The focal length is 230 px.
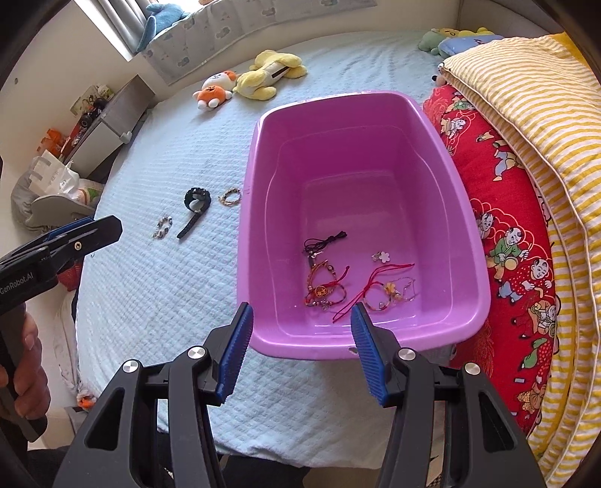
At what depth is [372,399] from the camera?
310 mm

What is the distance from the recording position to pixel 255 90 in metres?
0.596

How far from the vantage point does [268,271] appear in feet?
0.919

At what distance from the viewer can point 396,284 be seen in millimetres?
361

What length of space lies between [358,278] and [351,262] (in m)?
0.031

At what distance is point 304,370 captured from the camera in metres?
0.354

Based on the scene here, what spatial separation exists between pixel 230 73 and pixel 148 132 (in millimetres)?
501

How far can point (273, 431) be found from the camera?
32.6 cm

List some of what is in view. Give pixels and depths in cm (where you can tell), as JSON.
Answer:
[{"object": "flower charm", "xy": [383, 256], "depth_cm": 37.7}, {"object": "black cord", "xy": [320, 244]}]

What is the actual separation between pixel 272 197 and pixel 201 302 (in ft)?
0.901

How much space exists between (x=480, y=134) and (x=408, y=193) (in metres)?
0.179

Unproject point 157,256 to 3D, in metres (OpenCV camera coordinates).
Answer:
(-0.384, -0.001, 0.527)

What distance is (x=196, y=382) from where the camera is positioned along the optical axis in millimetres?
63

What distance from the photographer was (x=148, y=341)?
454 mm

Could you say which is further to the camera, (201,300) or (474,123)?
(201,300)

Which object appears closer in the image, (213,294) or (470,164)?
(470,164)

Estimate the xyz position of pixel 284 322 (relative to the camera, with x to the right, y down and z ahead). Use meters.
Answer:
(-0.023, 0.084, 0.286)

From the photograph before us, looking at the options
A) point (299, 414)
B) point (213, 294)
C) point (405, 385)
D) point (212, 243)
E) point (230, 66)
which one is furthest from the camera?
point (230, 66)
